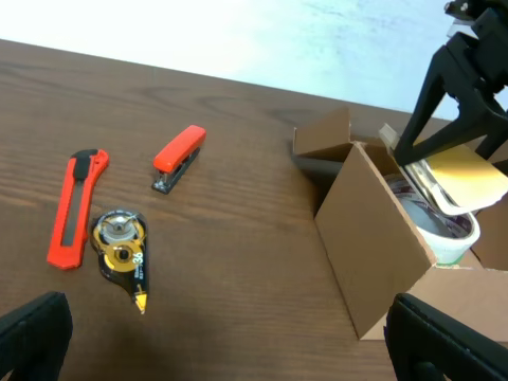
the red cutter @ column 88, row 163 separation from fingertips: 288 mm
the box @ column 496, row 291 left-right relation to gripper: Right
fingers to the box @ column 496, row 291 forward along the approach axis: 112 mm
